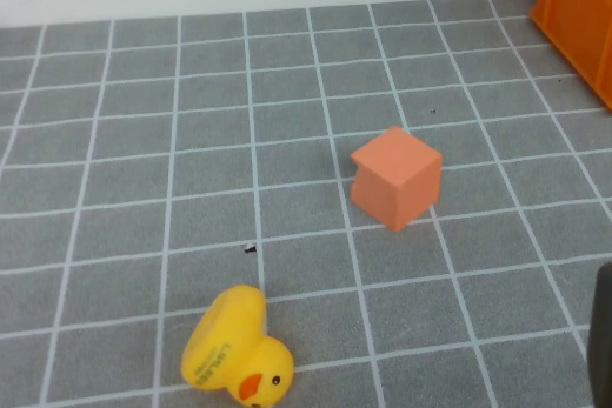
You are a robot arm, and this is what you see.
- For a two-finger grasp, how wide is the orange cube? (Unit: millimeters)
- 55 millimeters
